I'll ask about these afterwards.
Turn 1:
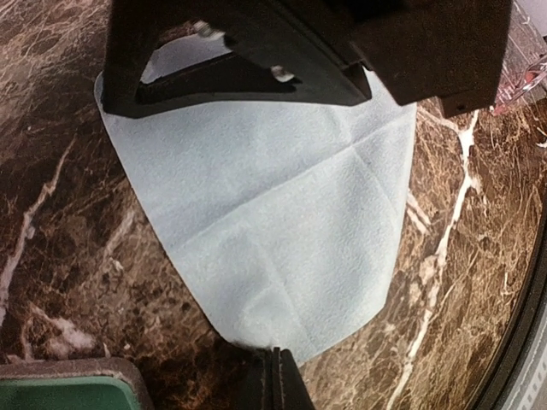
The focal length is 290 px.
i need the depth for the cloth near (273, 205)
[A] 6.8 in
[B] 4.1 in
[B]
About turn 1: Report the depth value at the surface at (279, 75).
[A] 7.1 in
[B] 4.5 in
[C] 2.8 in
[C]
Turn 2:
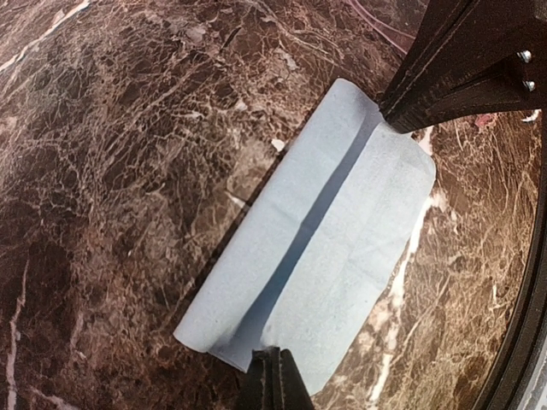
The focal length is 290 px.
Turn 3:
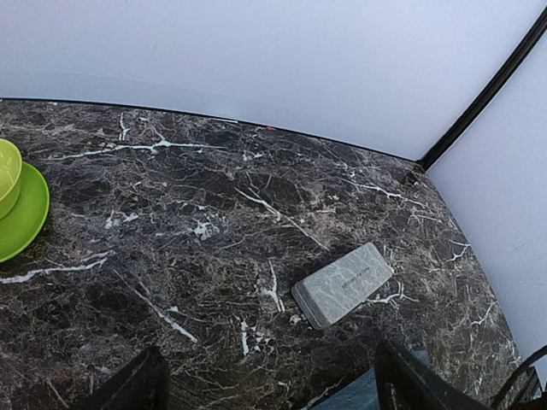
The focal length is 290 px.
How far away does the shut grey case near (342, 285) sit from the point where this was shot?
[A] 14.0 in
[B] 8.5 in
[A]
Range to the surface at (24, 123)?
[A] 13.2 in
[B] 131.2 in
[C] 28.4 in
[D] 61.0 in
[A]
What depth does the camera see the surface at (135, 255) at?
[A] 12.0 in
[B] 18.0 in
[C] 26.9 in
[A]
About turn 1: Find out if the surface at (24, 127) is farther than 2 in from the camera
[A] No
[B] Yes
[B]
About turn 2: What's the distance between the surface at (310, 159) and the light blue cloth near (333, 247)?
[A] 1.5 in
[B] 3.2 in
[A]
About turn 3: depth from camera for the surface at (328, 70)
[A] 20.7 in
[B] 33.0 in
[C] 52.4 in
[A]
